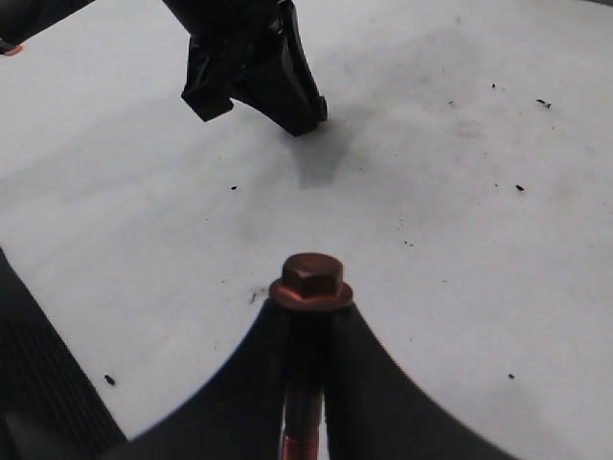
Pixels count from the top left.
Does the spot at (44, 420) appear closer to the camera than the copper-coloured bolt at (310, 283) in this picture?
Answer:
No.
How much distance separates the camera from the spot at (166, 234)?
Answer:
Roughly 30.5 cm.
If you measured from the camera, would the spot at (392, 399) or the spot at (73, 43) be closer?
Answer:
The spot at (392, 399).
Tell me the distance from the camera to the spot at (229, 277).
Answer:
Roughly 26.8 cm.
